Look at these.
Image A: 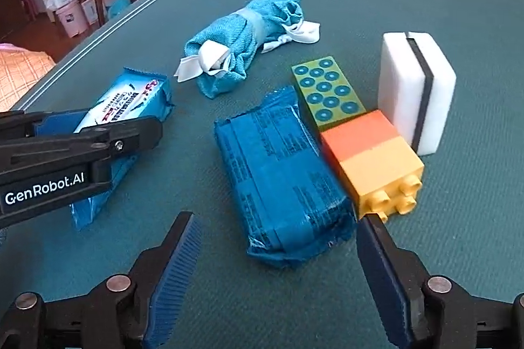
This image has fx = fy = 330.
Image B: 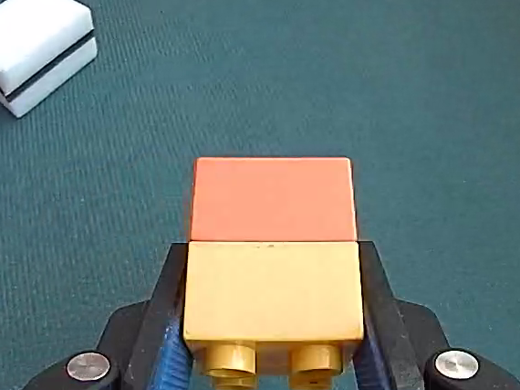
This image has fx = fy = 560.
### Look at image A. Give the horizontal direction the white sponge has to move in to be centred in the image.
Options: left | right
left

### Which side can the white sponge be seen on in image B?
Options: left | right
left

